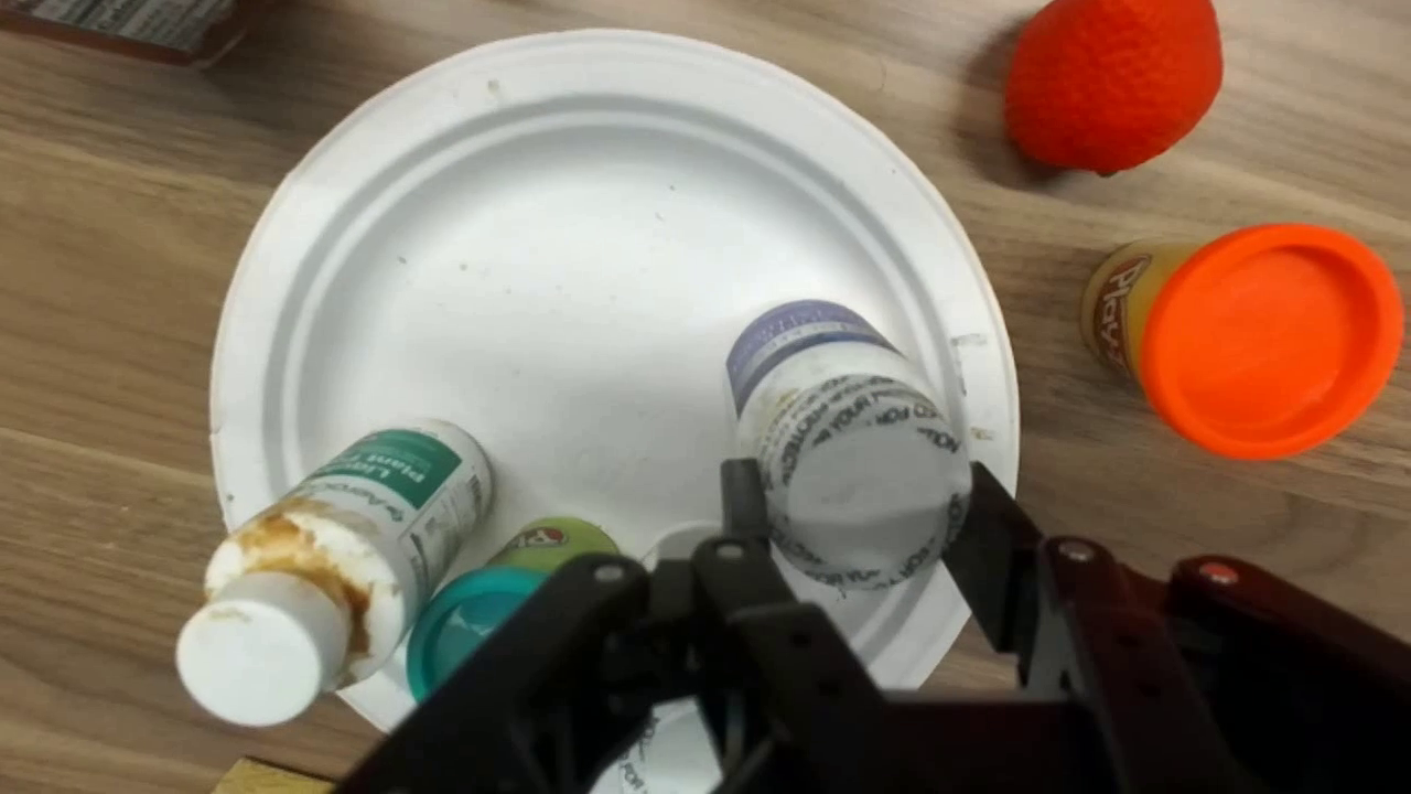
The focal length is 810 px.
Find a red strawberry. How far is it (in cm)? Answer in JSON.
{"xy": [1115, 84], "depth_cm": 17.2}
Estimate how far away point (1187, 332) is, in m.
0.175
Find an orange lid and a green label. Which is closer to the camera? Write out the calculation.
Orange lid: at (1268, 341), depth: about 17.6 cm
Green label: at (395, 465), depth: about 20.1 cm
Depths: 17.6 < 20.1
Answer: orange lid
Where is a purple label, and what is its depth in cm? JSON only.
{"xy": [794, 334], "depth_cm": 18.5}
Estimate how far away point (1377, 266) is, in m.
0.168
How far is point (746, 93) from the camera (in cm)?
19.3
